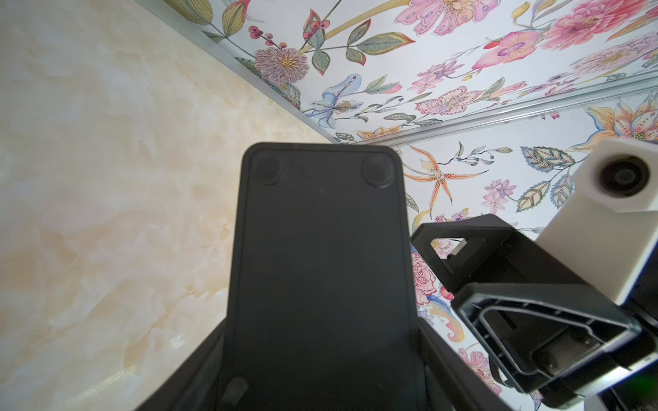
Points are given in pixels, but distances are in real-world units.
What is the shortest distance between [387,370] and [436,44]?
0.421 meters

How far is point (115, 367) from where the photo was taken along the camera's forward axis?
0.488 feet

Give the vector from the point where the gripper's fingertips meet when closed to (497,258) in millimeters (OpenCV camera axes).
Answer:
(120, -12, 67)

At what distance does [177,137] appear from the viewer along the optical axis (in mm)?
208

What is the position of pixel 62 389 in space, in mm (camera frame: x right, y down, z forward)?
(-145, 98, 127)

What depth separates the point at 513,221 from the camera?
648 millimetres

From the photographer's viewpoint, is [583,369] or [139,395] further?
[139,395]

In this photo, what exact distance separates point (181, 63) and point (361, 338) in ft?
0.877

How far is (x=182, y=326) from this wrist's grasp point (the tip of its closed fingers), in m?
0.161

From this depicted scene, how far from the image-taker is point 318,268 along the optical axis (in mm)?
79

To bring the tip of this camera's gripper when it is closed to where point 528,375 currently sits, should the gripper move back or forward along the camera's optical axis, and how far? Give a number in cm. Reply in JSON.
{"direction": "forward", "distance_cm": 2.6}

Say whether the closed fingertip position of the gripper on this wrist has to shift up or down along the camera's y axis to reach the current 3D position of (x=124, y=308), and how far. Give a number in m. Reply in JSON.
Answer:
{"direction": "down", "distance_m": 0.019}

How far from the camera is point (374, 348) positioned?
0.075 meters

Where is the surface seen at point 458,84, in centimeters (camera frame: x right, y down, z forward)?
(27.8, -22.9, 48.5)

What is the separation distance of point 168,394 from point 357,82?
1.504 feet

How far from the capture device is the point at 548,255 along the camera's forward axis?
140mm

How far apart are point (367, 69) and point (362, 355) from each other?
412mm

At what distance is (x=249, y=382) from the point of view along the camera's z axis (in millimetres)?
72

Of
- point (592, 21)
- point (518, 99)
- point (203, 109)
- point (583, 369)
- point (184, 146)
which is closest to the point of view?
point (583, 369)

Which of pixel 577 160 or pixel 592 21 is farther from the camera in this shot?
pixel 577 160

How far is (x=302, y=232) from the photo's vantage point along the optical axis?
0.081 meters

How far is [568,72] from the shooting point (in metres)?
0.495

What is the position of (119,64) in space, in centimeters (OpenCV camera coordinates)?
(-15.5, -9.5, 17.2)

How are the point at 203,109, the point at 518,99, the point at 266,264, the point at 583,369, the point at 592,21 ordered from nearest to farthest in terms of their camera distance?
1. the point at 266,264
2. the point at 583,369
3. the point at 203,109
4. the point at 592,21
5. the point at 518,99

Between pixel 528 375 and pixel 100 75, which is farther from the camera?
pixel 100 75

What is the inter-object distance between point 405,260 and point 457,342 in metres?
0.807

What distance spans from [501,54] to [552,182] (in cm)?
42.2
